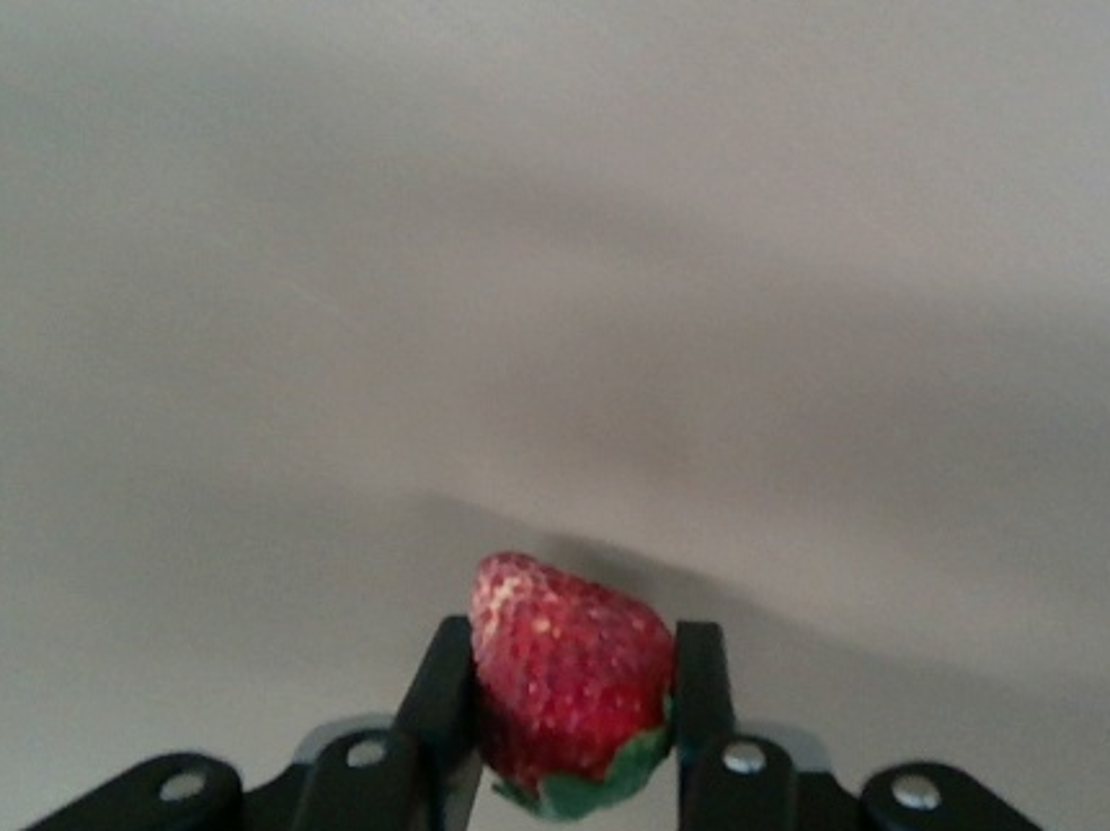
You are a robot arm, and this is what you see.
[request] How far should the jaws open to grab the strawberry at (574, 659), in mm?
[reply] 26 mm
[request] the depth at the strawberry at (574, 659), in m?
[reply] 0.136 m
